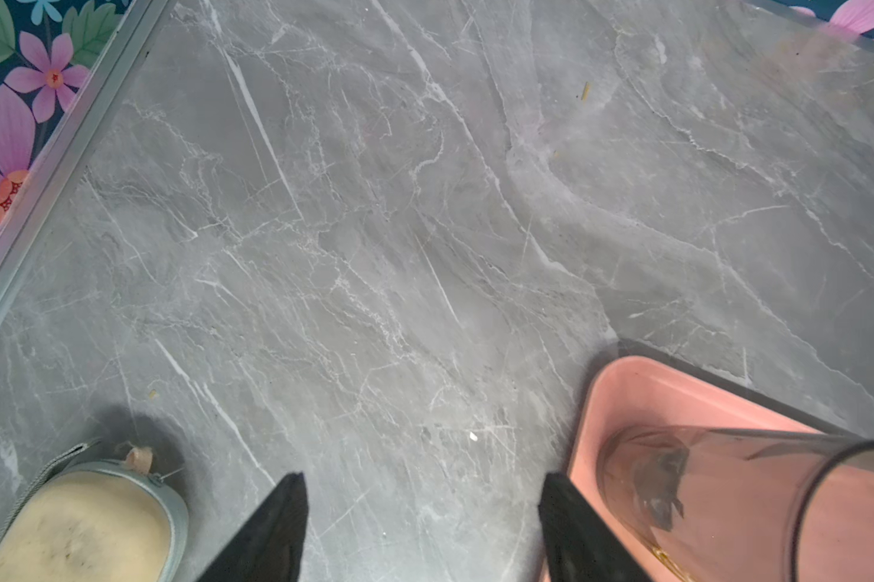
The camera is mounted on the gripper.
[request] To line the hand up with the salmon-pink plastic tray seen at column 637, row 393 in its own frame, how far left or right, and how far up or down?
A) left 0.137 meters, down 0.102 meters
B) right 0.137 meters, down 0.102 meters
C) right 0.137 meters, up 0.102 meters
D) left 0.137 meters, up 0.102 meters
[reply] B) right 0.137 meters, down 0.102 meters
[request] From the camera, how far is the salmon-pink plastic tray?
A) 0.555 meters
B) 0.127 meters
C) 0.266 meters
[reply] C) 0.266 meters
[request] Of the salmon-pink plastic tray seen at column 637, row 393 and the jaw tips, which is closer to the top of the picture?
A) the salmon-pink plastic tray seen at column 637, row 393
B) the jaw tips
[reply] A) the salmon-pink plastic tray seen at column 637, row 393
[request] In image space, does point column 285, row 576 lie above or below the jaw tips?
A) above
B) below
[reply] B) below
